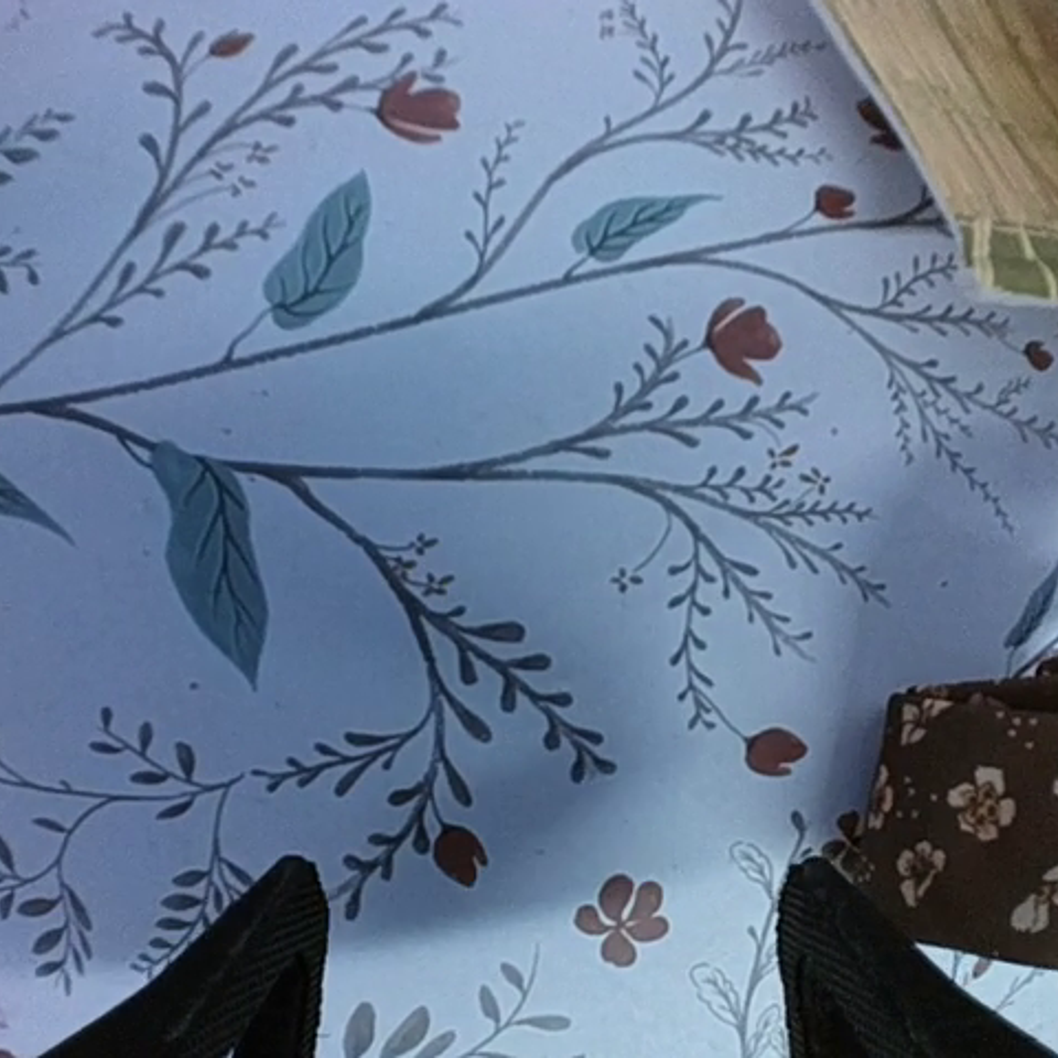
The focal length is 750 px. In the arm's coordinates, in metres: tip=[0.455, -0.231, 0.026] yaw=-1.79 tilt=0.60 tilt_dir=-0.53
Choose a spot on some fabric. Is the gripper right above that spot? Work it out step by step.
Fabric: at (1039, 810)
Going straight down, the gripper lands at: (526, 851)
Error right in the image ≈ 0.067 m
Error up in the image ≈ 0.009 m
Image right, in the arm's axes = (cos(yaw), sin(yaw)) = (cos(-1.79), sin(-1.79)) = (-0.217, -0.976)
Image up, in the arm's axes = (-sin(yaw), cos(yaw)) = (0.976, -0.217)
Move = error right × image right + error up × image up = 0.067 × (-0.217, -0.976) + 0.009 × (0.976, -0.217) = (-0.006, -0.067) m
Goal = tip + move = (0.455, -0.231) + (-0.006, -0.067) = (0.449, -0.298) m
Distance to move = √((-0.006)² + (-0.067)²) = 0.067 m
Lined up (within 0.02 m)? 0.067 ≥ 0.02, so no
